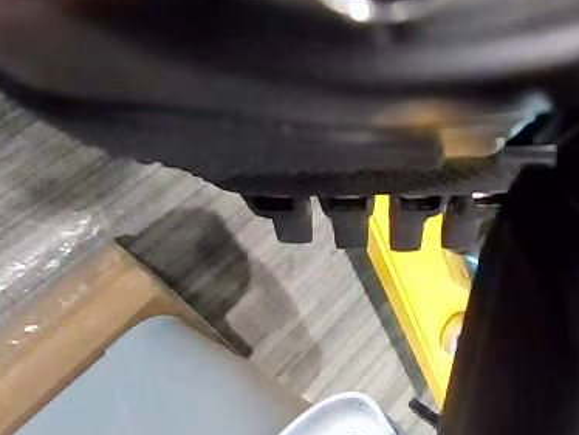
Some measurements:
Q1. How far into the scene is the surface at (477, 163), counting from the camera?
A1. Maybe 7.9 cm.

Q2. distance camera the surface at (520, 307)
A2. Close to 5.1 cm.

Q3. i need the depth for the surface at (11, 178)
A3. Maybe 64.9 cm.

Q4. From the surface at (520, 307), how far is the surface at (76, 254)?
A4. Approximately 72.5 cm.

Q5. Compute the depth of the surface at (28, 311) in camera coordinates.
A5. Looks like 66.2 cm.

